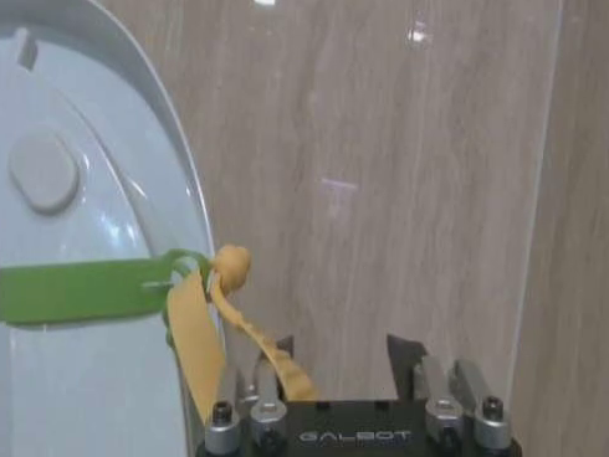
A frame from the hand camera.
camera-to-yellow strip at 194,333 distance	7 inches
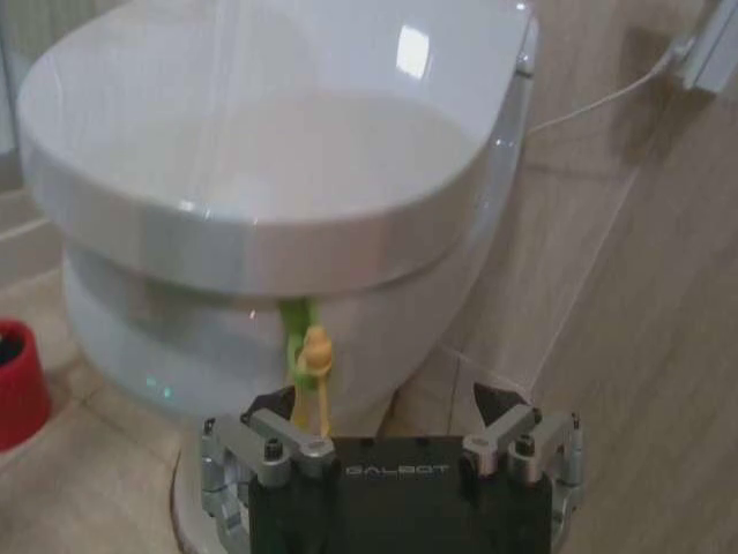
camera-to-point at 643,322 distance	20 inches
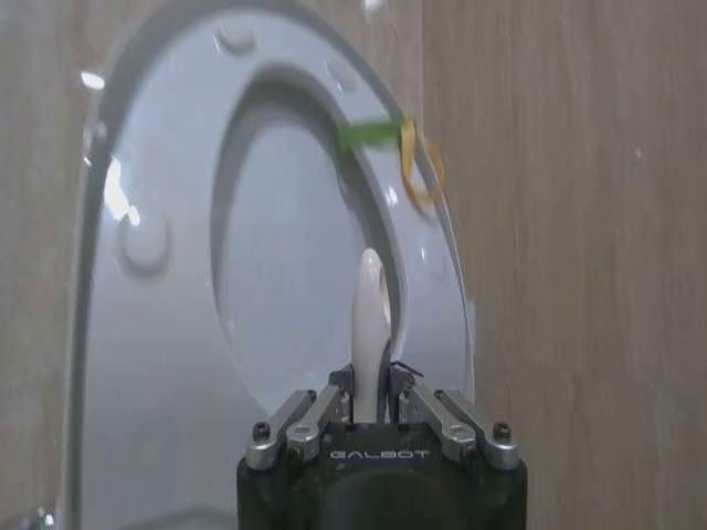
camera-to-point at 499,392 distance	28 inches
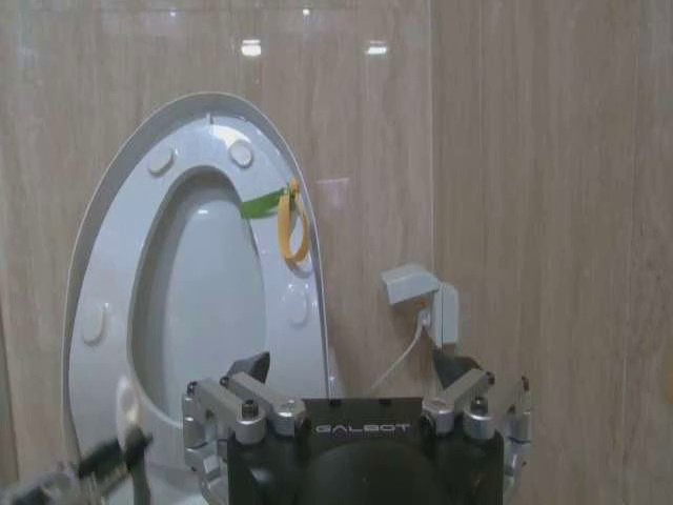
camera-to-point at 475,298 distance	25 inches
